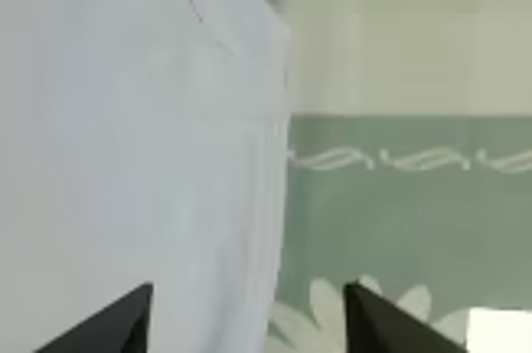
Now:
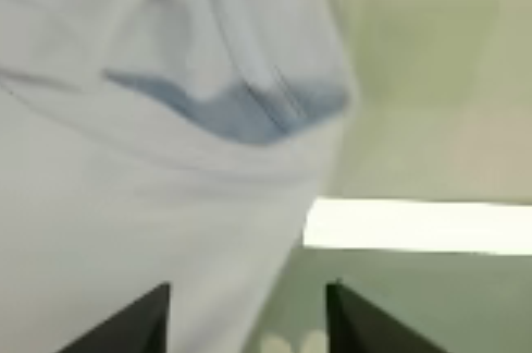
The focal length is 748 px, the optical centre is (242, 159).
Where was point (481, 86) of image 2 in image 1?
out of view
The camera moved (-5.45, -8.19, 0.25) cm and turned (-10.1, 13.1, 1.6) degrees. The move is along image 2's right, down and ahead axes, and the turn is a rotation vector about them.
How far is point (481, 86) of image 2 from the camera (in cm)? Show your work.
Match in image 1: out of view, so can't triangulate
Depth: about 25.1 cm
